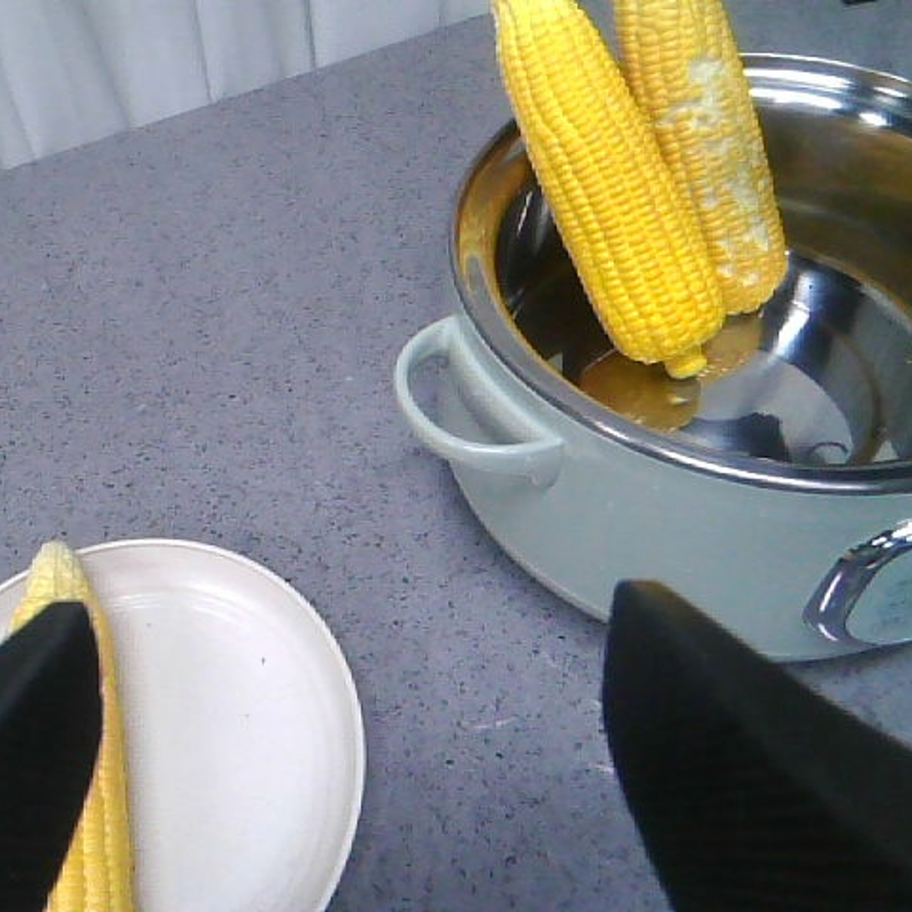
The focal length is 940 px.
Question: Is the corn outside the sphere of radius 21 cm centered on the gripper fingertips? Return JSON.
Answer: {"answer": true}

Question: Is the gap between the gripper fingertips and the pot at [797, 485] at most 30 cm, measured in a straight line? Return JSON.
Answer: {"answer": true}

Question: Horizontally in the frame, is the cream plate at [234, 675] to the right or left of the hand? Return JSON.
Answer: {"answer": "left"}

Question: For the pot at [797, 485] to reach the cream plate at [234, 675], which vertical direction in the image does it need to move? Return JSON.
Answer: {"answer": "down"}

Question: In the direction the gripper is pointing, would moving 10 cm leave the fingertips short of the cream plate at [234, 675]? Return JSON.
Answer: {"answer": true}

